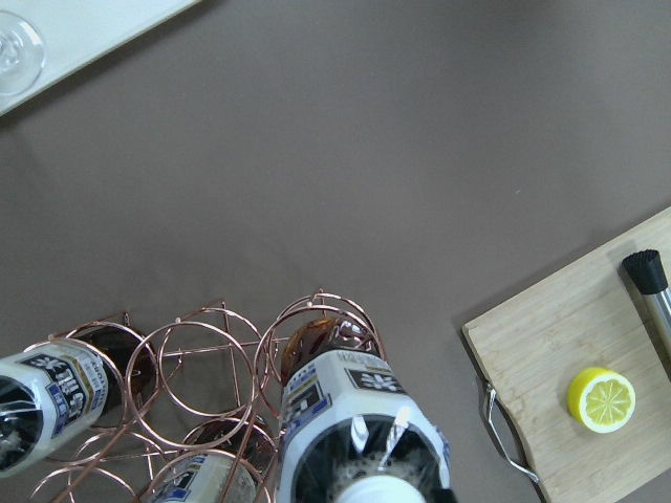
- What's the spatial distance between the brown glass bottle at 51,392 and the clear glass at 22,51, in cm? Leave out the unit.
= 29.7
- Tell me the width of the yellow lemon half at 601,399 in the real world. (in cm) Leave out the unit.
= 6.3
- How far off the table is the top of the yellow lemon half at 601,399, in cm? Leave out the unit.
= 3.8
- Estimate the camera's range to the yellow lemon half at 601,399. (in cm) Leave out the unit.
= 46.0
